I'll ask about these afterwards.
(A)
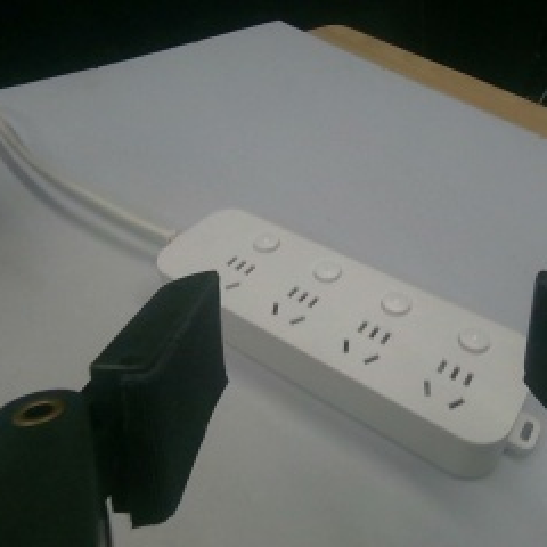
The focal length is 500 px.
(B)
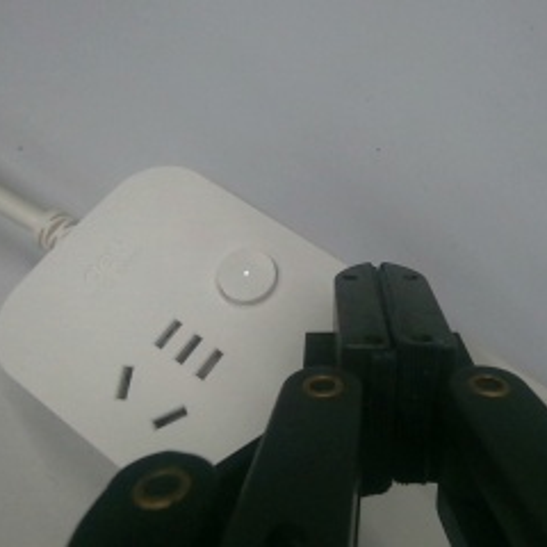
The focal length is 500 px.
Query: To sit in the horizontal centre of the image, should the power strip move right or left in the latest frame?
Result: Right.
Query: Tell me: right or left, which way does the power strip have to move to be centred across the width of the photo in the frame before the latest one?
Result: Left.
